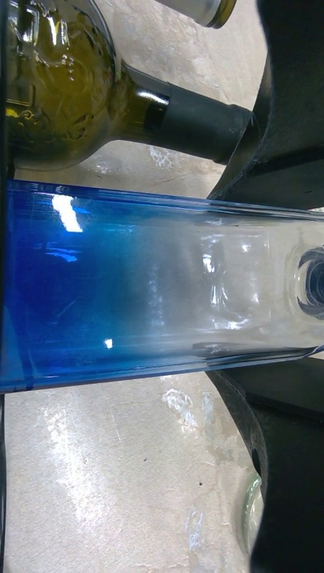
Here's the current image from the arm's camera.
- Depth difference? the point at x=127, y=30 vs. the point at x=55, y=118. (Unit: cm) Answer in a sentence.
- From the viewpoint, the point at x=127, y=30 is farther than the point at x=55, y=118 by approximately 9.6 cm.
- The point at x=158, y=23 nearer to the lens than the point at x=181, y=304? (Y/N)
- N
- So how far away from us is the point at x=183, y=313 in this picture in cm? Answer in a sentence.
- The image puts the point at x=183, y=313 at a depth of 11.4 cm.
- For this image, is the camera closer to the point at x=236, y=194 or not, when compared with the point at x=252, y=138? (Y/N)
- N
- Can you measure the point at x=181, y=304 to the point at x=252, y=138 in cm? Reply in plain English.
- Straight-line distance, the point at x=181, y=304 to the point at x=252, y=138: 6.1 cm.
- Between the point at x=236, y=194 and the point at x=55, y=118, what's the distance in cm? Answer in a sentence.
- The point at x=236, y=194 and the point at x=55, y=118 sit about 7.2 cm from each other.
